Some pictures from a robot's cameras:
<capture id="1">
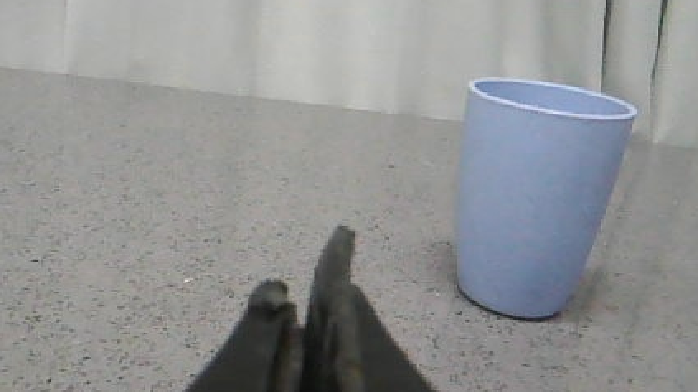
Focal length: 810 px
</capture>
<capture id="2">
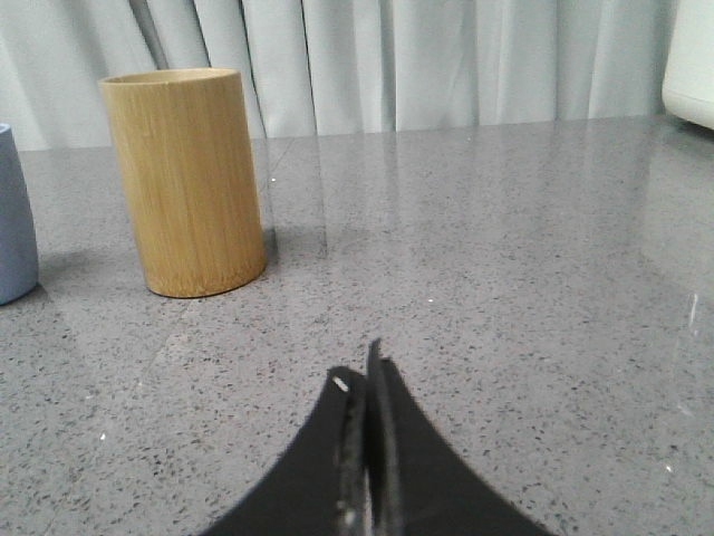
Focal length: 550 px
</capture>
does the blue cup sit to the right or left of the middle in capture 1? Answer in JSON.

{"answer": "right"}

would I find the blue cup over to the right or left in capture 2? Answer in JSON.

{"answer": "left"}

